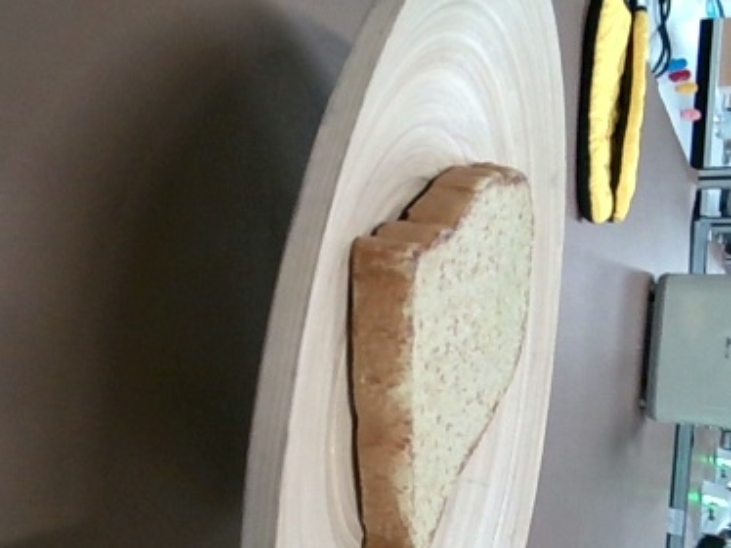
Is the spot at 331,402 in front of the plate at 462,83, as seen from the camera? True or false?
True
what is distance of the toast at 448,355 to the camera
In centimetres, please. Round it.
The toast at 448,355 sits about 25 centimetres away.
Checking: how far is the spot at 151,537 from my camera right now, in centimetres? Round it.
About 23 centimetres.
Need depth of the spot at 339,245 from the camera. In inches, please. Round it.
8 inches, roughly.
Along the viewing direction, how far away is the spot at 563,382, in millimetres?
It's about 747 millimetres away.
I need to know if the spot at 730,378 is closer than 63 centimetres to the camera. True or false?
False
